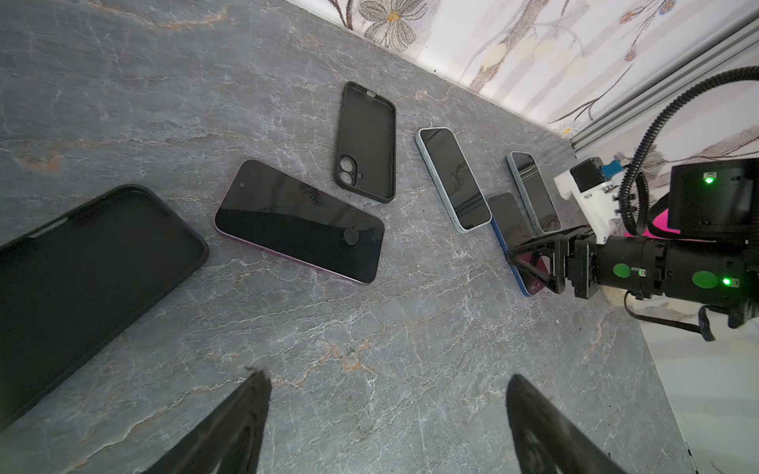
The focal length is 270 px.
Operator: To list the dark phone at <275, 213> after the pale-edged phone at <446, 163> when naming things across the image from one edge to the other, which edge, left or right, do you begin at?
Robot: right
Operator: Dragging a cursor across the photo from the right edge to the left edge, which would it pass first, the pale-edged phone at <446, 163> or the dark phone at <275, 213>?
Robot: the pale-edged phone
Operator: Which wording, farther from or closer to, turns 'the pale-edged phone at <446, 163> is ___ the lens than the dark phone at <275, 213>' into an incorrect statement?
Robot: closer to
